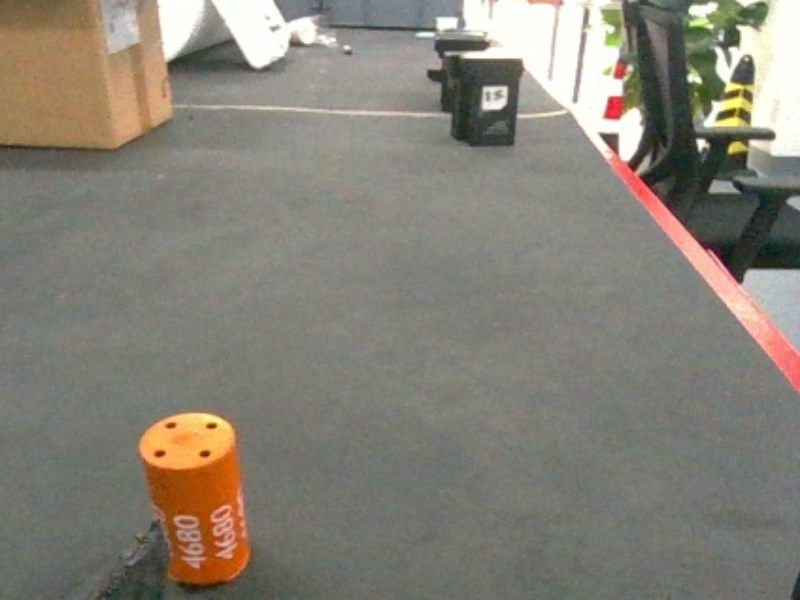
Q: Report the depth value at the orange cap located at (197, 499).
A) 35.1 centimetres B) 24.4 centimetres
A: A)
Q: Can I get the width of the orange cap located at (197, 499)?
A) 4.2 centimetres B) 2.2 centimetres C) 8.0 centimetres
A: A)
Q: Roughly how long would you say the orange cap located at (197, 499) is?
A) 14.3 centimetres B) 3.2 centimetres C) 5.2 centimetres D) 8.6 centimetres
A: D)
